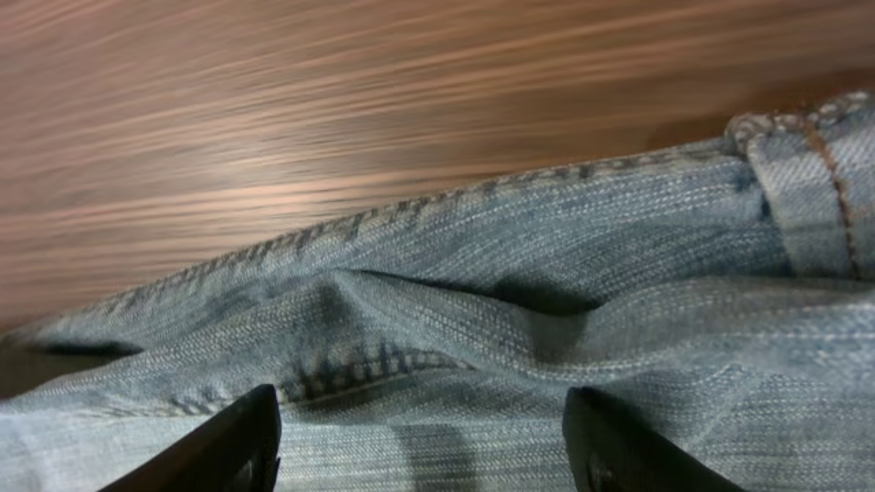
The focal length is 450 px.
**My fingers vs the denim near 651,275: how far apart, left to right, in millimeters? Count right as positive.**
42

